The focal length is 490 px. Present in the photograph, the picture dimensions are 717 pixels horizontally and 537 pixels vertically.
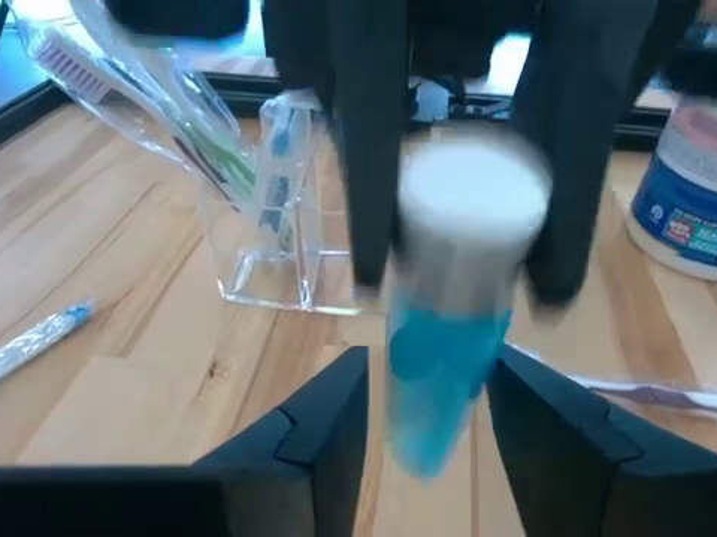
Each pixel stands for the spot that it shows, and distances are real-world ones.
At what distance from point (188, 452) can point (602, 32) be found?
0.24m

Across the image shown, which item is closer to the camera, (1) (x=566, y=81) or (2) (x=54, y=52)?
(1) (x=566, y=81)

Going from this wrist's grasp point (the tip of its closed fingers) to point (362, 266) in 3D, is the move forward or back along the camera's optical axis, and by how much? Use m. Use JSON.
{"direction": "back", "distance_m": 0.030}

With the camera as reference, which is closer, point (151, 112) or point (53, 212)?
point (151, 112)

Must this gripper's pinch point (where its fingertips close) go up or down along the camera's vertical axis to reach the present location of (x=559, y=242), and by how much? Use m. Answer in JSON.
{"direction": "up", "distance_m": 0.024}

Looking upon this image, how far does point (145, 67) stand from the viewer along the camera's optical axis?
0.727 ft

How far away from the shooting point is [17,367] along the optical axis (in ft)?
0.92

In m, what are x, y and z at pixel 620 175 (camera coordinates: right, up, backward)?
(0.248, 0.088, -0.442)

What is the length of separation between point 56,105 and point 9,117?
0.198 ft

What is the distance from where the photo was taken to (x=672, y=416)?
0.25 metres

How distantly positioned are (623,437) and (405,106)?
0.06 metres

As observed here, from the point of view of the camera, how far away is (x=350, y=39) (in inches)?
3.23

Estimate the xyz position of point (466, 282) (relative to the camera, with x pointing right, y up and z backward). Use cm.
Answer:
(1.7, -0.2, -7.5)

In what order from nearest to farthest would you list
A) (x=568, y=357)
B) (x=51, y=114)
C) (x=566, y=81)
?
(x=566, y=81), (x=568, y=357), (x=51, y=114)

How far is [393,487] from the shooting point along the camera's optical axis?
0.23 metres

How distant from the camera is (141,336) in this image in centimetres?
29.9

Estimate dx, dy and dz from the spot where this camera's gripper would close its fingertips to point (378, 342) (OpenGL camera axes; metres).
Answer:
(-0.004, -0.025, -0.185)

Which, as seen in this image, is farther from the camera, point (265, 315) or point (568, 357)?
point (265, 315)

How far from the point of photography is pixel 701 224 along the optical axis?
309 mm

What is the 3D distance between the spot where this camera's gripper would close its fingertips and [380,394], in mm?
165

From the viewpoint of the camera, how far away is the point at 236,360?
11.19 inches

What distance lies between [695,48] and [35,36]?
0.787ft

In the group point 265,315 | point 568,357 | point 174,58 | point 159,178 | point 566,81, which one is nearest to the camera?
point 566,81

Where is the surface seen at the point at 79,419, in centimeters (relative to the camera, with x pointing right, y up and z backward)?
(-14.4, -7.8, -25.6)

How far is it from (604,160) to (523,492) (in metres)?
0.06

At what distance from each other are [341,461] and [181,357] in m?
0.24

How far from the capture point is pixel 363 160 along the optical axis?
77 millimetres
